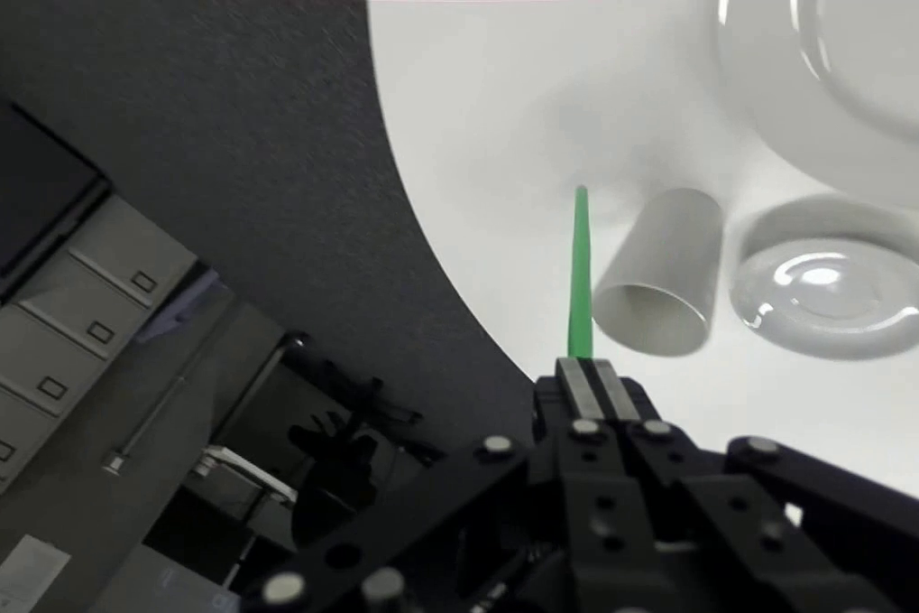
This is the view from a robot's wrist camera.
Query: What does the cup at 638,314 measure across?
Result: 72 mm
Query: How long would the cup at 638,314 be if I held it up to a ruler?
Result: 126 mm
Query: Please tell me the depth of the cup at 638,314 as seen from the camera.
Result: 490 mm
